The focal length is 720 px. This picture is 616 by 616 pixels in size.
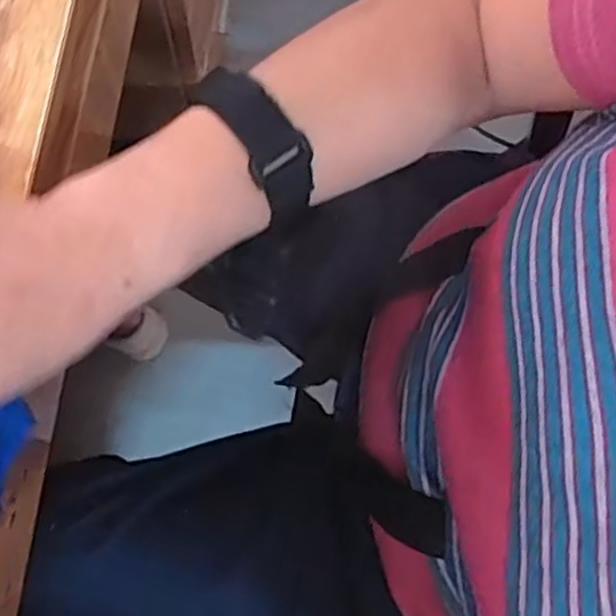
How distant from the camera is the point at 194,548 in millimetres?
512

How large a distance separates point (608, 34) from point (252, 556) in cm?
39.1

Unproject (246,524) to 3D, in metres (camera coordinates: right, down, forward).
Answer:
(-0.043, 0.135, 0.513)

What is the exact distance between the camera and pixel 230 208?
0.897 ft

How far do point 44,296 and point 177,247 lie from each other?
2.05 inches

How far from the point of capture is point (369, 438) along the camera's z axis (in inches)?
18.07

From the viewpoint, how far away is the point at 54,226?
0.807 ft

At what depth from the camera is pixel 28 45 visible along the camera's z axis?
303mm

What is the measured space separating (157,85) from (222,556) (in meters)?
0.528

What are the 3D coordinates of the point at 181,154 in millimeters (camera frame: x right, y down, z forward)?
(-49, -59, 266)

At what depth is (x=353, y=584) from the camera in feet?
1.641

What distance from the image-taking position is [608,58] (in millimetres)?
251

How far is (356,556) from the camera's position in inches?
19.72

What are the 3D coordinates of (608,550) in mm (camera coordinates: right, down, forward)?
(91, 70, 249)

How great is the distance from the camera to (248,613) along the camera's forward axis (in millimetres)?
512
